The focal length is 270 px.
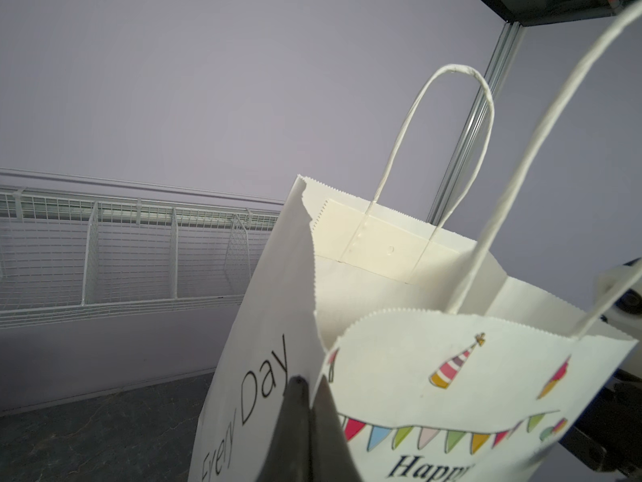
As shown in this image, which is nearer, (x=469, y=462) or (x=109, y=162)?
(x=469, y=462)

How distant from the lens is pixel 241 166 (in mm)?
518

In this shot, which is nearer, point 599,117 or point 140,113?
point 140,113

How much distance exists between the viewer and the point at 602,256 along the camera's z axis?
608 mm

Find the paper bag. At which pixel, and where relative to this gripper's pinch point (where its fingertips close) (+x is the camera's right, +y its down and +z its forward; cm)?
[432,376], offset (5.4, 0.5, 2.5)

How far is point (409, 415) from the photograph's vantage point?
0.416 ft

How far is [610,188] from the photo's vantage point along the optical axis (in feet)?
1.982

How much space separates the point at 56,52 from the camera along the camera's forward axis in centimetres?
33.3

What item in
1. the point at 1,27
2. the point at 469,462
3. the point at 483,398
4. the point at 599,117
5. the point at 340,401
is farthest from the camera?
the point at 599,117

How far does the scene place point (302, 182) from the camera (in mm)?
188

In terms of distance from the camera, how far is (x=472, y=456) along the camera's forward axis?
16.2 centimetres

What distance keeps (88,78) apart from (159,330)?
455mm

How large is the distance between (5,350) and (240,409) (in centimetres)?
60.3

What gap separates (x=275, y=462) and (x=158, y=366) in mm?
687

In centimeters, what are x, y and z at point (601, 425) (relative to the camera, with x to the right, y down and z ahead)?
(19.0, 11.8, 20.1)

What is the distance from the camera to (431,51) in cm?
64.9

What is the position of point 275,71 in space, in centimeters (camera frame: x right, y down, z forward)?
(-8.5, -28.7, 47.9)

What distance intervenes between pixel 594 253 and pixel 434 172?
15.30 inches
